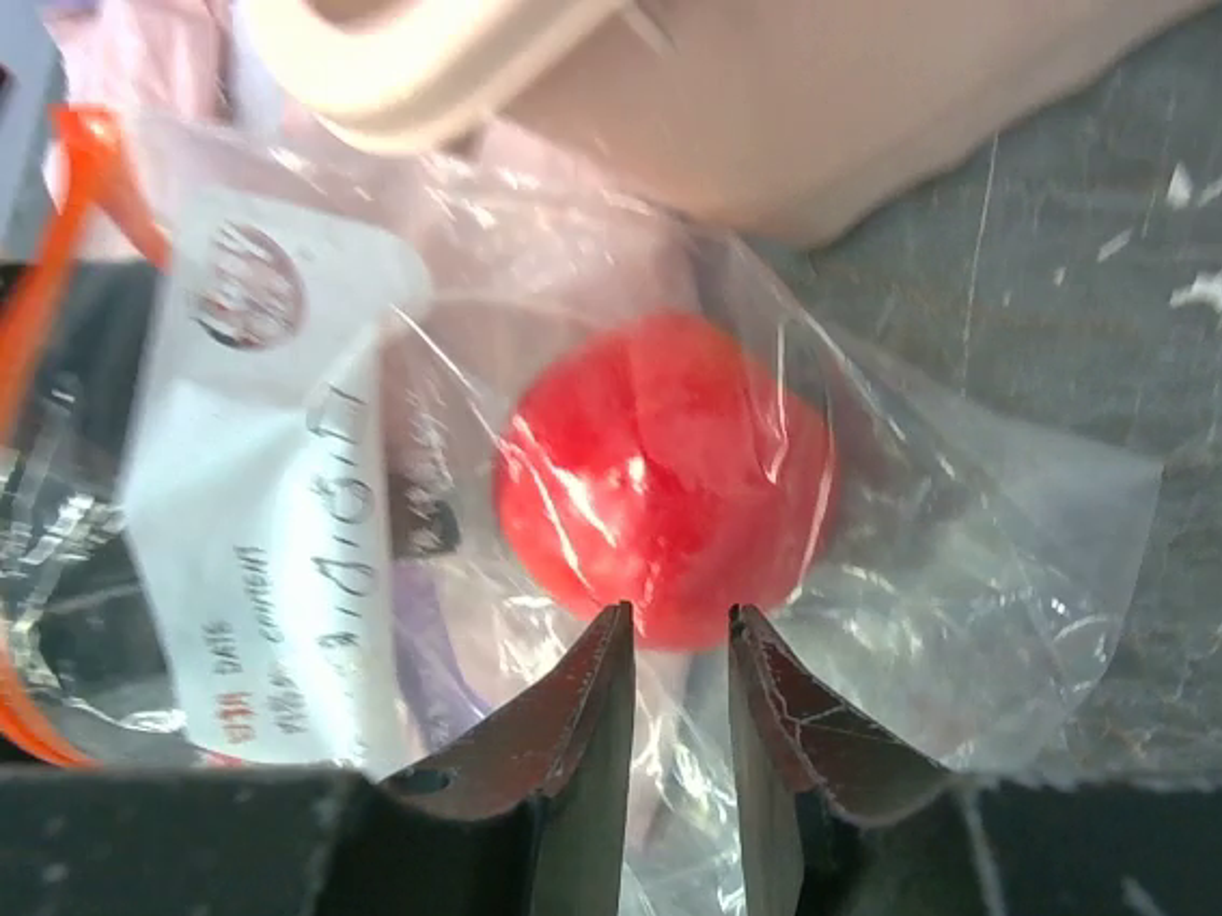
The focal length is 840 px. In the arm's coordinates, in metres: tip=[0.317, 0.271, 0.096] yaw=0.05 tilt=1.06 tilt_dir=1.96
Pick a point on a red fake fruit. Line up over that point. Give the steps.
Red fake fruit: at (662, 483)
Spot straight below the gripper: (845, 606)
Gap right in the image: about -0.011 m
Gap up in the image: about 0.025 m
Image right, in the arm's axes = (cos(yaw), sin(yaw)) = (cos(0.05), sin(0.05)) = (0.999, 0.050)
Image up, in the arm's axes = (-sin(yaw), cos(yaw)) = (-0.050, 0.999)
Move = gap right * image right + gap up * image up = -0.011 * (0.999, 0.050) + 0.025 * (-0.050, 0.999) = (-0.012, 0.024) m
Target = tip + move = (0.317, 0.271) + (-0.012, 0.024) = (0.305, 0.295) m
Length of the move = sqrt((-0.012)^2 + 0.024^2) = 0.027 m
Lined up to begin with (within 0.02 m)? 0.027 >= 0.02, so no
